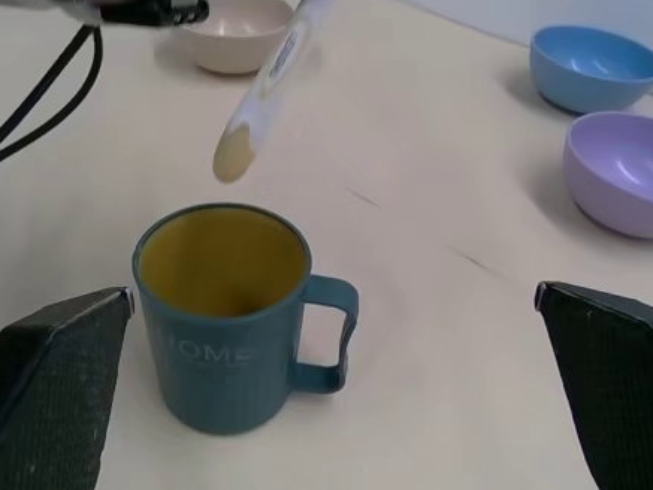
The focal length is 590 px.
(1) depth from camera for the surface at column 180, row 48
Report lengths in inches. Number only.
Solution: 24.0
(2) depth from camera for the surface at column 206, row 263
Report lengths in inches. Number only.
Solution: 11.5
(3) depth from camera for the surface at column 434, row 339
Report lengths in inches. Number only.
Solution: 14.0
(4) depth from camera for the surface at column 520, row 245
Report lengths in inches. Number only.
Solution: 17.1
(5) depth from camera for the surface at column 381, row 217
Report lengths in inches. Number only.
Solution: 17.5
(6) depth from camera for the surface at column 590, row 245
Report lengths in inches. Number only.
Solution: 17.3
